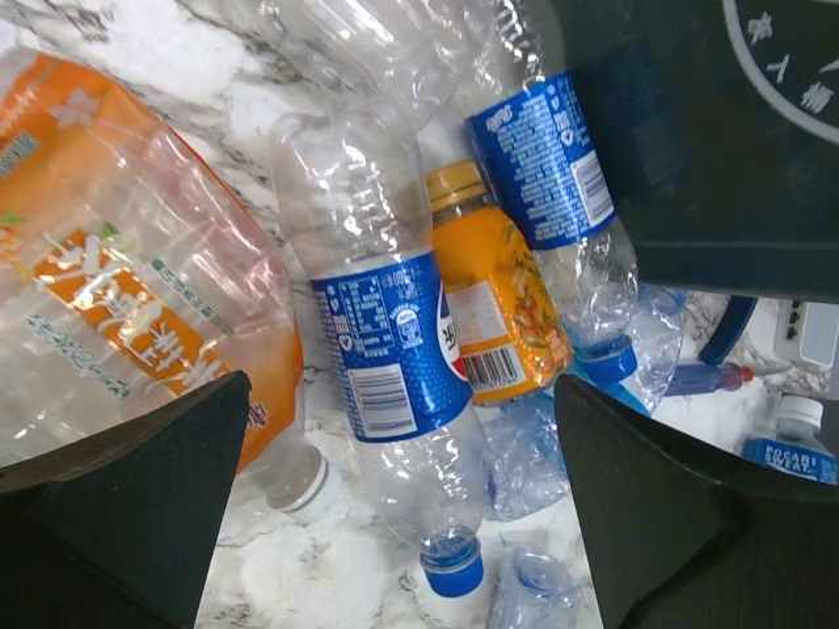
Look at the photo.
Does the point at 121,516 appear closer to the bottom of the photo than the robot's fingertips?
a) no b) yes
b

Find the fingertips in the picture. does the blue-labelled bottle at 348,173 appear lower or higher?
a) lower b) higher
b

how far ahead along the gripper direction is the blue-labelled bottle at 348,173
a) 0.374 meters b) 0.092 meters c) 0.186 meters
b

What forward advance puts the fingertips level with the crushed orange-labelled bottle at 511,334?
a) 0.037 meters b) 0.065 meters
b

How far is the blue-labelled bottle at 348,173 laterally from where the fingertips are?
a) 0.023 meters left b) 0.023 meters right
a

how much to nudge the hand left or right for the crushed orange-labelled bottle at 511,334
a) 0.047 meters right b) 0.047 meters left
a

